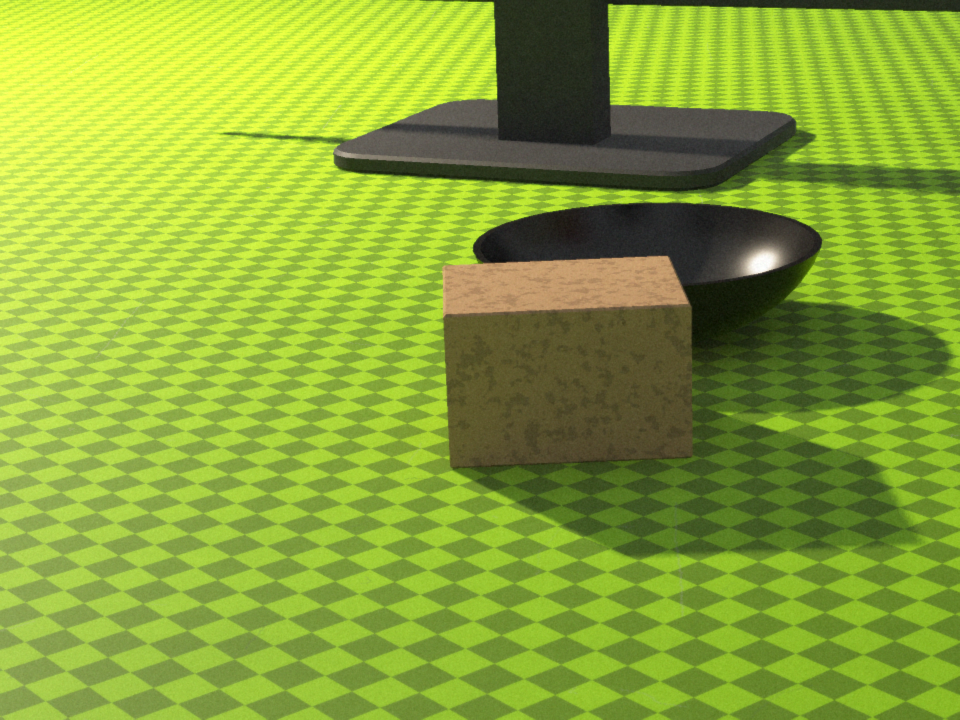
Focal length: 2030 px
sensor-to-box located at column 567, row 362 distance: 63.0 cm
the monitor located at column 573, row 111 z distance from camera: 107.2 cm
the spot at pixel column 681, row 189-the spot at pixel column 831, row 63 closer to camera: the spot at pixel column 681, row 189
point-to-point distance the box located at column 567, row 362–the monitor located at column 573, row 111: 46.2 cm
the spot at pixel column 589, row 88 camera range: 106.4 cm
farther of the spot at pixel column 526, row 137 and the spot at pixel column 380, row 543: the spot at pixel column 526, row 137
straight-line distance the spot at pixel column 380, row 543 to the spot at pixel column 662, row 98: 71.7 cm
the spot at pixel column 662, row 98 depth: 125.3 cm
